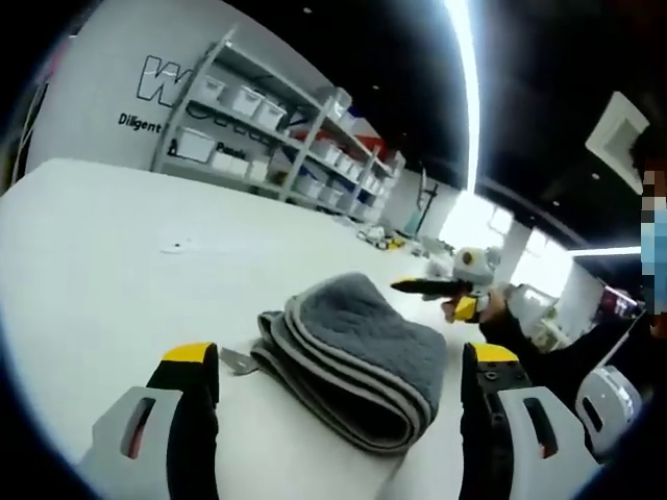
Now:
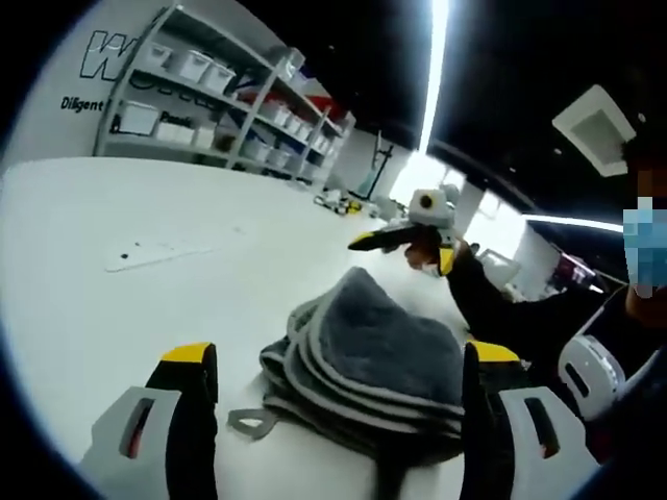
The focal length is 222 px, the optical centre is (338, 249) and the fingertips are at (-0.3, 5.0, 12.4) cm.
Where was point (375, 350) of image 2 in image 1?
[351, 330]
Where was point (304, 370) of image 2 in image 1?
[286, 328]
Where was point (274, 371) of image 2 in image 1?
[266, 329]
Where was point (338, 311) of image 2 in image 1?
[325, 295]
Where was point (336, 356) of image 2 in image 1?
[313, 324]
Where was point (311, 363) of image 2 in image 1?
[291, 322]
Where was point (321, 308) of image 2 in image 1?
[312, 290]
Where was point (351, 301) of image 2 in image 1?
[339, 290]
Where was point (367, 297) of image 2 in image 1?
[355, 291]
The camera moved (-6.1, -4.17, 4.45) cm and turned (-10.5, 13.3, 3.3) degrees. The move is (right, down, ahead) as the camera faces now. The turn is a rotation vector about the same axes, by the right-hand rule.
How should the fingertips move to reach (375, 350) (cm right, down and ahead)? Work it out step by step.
Match in image 1: (351, 330)
Lens distortion: small
Without the rotation = (351, 330) rotated by (10.5, -13.3, -3.3) degrees = (303, 287)
Disparity in x = 303 - 375 = -72 px
Pixels from centre = 303 - 338 = -35 px
Depth = (focal length * move right - pixels from centre * move ahead) / disparity = (222 * (-6.1) - (-35) * 4.45) / (-72) = (-1354.2 - (-155.75)) / (-72) = -1198.45 / (-72) = 16.6 cm
Right of the camera ≈ 3.1 cm
Down from the camera ≈ 8.2 cm
From the fingertips = (right, down, depth) - fingertips = (3.1, 8.2, 16.6) - (-0.3, 5.0, 12.4) = (3.4, 3.2, 4.2) cm
Between the fingers? no
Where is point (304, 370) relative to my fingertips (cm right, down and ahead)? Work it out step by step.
Match in image 1: (286, 328)
Lens distortion: too large to triangulate
Depth by eye ≈ 13.0 cm
Right of the camera ≈ -2.2 cm
Down from the camera ≈ 8.0 cm
From the fingertips = (right, down, depth) - fingertips = (-2.2, 8.0, 13.0) - (-0.3, 5.0, 12.4) = (-1.9, 3.0, 0.6) cm
Between the fingers? no
